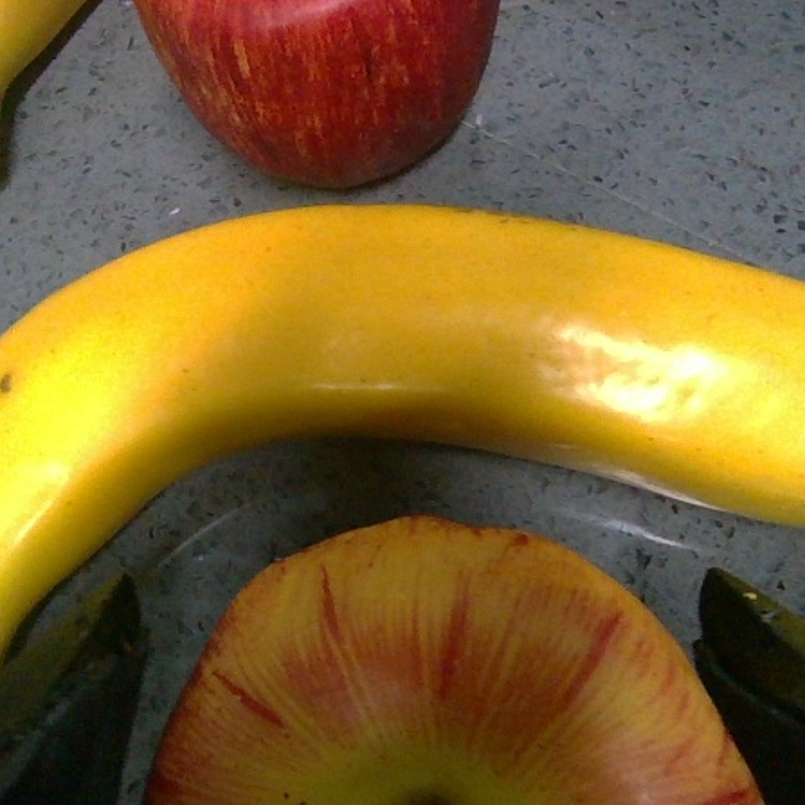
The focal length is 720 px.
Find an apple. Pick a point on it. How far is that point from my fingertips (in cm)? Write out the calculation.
Where the fingertips would meet: at (404, 582), depth ≈ 10.2 cm
Apple: at (451, 710), depth ≈ 6.9 cm
Ahead = object depth - fingertip depth = 6.9 - 10.2 = -3.3 cm
Right of the fingertips ≈ 0.2 cm
Down from the fingertips ≈ 0.5 cm
Total distance = √(ahead² + right² + down²) = √((-3.3)² + 0.2² + 0.5²) = 3.3 cm
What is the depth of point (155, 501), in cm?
14.8
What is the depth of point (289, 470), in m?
0.15
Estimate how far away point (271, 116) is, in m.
0.12
